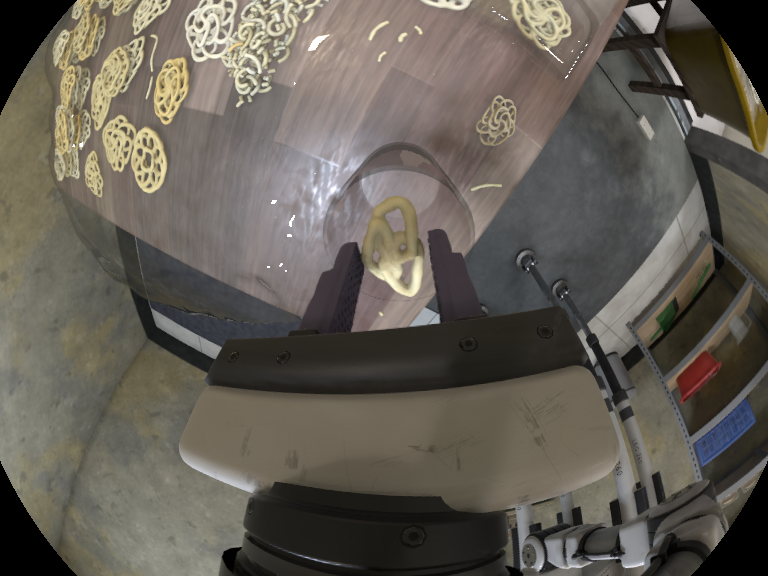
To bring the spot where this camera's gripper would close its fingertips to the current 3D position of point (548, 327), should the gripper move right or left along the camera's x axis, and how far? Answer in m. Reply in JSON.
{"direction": "right", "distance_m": 0.036}

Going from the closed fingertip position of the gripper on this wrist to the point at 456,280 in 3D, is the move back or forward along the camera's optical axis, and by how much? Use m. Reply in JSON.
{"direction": "back", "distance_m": 0.052}

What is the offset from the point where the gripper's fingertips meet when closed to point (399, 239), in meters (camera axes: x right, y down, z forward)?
(0.002, -0.004, -0.013)

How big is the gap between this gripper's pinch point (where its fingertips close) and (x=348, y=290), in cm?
4.5

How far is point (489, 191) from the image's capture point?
287mm

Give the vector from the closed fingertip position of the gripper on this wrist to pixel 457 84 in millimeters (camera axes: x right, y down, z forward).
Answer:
(75, -204, 60)

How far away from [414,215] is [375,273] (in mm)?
45

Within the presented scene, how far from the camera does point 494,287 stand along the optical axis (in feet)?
3.434

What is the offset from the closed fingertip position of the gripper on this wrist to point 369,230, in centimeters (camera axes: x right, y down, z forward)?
(-1.4, -0.8, -1.7)

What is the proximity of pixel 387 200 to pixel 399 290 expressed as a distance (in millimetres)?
57

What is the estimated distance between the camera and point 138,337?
1251mm

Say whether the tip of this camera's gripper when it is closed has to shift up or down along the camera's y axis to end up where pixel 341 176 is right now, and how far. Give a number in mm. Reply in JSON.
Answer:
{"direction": "up", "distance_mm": 115}

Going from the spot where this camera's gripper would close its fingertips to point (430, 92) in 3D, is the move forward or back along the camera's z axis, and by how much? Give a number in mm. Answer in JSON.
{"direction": "forward", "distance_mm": 69}

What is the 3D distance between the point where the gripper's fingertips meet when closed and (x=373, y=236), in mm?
19

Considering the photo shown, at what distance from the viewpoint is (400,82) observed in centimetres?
21.5

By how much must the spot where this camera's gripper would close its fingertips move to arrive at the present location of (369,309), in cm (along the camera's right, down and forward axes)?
(-3.1, 5.9, 27.2)

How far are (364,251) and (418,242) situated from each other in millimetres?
31

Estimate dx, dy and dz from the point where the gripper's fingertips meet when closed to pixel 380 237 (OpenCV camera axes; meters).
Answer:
(-0.008, -0.005, -0.012)

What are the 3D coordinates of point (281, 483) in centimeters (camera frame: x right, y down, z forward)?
(-2.0, 3.8, 3.6)

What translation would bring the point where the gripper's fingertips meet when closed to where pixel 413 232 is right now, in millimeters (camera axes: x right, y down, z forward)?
(9, -7, -17)
